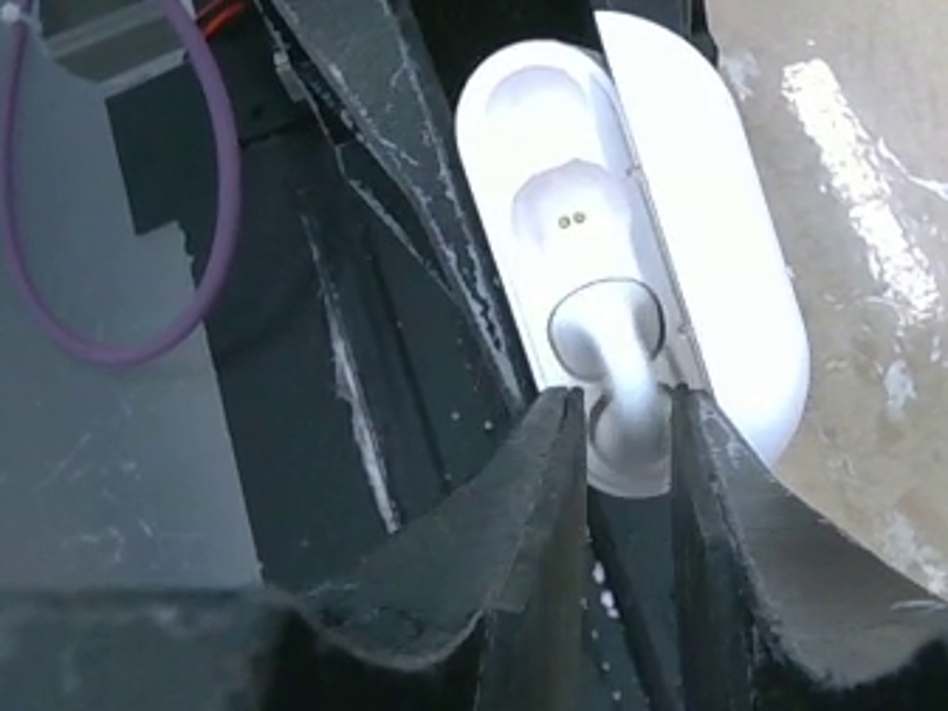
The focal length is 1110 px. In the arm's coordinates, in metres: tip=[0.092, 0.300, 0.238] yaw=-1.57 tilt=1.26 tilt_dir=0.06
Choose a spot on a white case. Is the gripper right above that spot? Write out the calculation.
White case: pixel (703, 221)
Spot straight below the gripper: (630, 419)
Error right in the image: about 0.013 m
Error up in the image: about 0.020 m
Image right, in the arm's axes = (cos(yaw), sin(yaw)) = (cos(-1.57), sin(-1.57)) = (0.001, -1.000)
Image up, in the arm's axes = (-sin(yaw), cos(yaw)) = (1.000, 0.001)
Move = error right * image right + error up * image up = 0.013 * (0.001, -1.000) + 0.020 * (1.000, 0.001) = (0.020, -0.013) m
Goal = tip + move = (0.092, 0.300) + (0.020, -0.013) = (0.112, 0.287) m
Distance to move = sqrt(0.020^2 + (-0.013)^2) = 0.024 m
Lined up (within 0.02 m)? 0.024 >= 0.02, so no
